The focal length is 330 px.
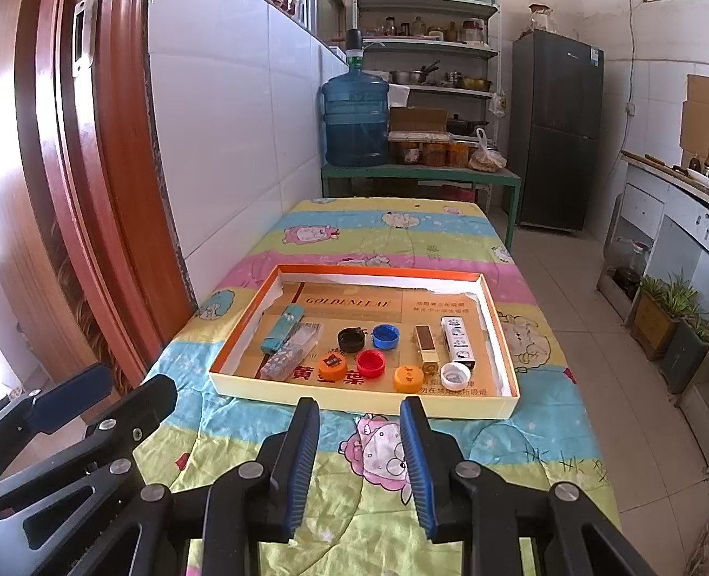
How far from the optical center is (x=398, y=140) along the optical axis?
4.145 ft

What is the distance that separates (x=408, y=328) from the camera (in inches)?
15.71

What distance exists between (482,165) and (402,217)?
72.0 centimetres

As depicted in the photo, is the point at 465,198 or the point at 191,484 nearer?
the point at 191,484

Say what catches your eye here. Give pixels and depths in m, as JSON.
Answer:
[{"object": "striped cartoon quilt", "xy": [365, 526], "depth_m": 0.200}]

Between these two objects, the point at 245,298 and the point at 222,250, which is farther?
the point at 222,250

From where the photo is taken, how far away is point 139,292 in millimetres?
354

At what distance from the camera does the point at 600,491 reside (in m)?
0.191

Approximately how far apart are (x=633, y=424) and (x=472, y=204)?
914mm

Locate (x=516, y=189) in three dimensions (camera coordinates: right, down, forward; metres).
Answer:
(0.661, -0.420, 1.213)

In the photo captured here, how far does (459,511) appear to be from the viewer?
0.202 ft

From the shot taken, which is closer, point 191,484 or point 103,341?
point 191,484

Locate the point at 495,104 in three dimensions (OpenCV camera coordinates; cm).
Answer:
(94.7, -129.3, 188.8)

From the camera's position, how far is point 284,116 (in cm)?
80.2

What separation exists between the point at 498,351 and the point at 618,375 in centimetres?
106.7

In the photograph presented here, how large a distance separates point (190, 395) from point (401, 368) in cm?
22.8

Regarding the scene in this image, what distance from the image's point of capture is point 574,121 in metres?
1.704

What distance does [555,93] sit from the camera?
1634 mm
